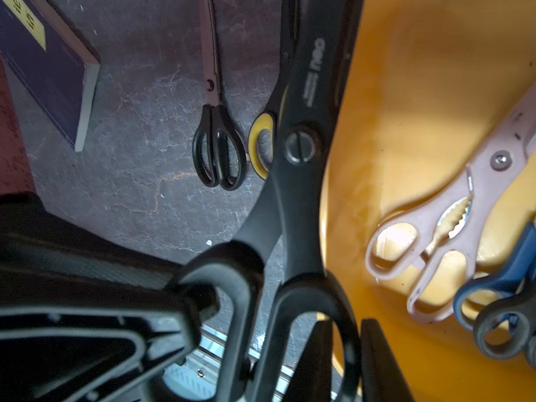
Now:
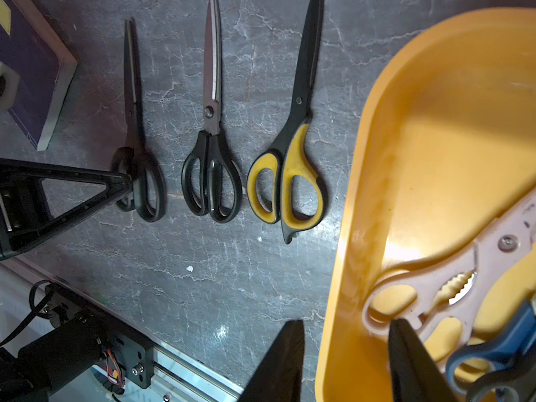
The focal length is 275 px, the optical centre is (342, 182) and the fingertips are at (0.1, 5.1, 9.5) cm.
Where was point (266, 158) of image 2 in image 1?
[263, 119]
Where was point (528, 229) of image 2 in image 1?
[520, 142]
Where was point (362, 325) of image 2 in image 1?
[367, 272]
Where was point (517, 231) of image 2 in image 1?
[509, 146]
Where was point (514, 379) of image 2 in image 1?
[521, 303]
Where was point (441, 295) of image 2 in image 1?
[441, 230]
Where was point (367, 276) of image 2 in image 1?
[366, 222]
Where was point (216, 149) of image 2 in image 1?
[219, 120]
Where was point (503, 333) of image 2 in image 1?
[508, 261]
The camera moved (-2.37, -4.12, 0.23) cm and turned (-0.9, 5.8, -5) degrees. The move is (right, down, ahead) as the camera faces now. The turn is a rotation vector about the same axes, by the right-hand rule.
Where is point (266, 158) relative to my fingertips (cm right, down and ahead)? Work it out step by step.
Match in image 1: (263, 119)
Lens distortion: small
With the camera's turn undone = (263, 119) rotated by (0.9, -5.8, 5) degrees = (238, 104)
Shift in y = 104 - 158 = -54 px
Pixels from centre = 104 - 182 = -78 px
Depth = (focal length × move down - pixels from centre × move ahead) / shift = (275 × (-4.12) - (-78) × 0.23) / (-54) = (-1133 - (-17.94)) / (-54) = -1115.06 / (-54) = 20.6 cm
Right of the camera = (x - centre x) × depth / focal length = (266 - 342) × 20.6 / 275 = -5.7 cm
Down from the camera = (y - centre y) × depth / focal length = (158 - 182) × 20.6 / 275 = -1.8 cm
From the fingertips = (right, down, depth) - fingertips = (-5.7, -1.8, 20.6) - (0.1, 5.1, 9.5) = (-5.8, -6.9, 11.1) cm
Between the fingers? no
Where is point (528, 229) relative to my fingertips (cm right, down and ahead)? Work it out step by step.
Match in image 1: (520, 142)
Lens distortion: small, but non-square pixels can throw off triangulation
Estimated depth ≈ 16.2 cm
Right of the camera ≈ 11.0 cm
Down from the camera ≈ 2.6 cm
From the fingertips = (right, down, depth) - fingertips = (11.0, 2.6, 16.2) - (0.1, 5.1, 9.5) = (10.9, -2.5, 6.7) cm
Between the fingers? no
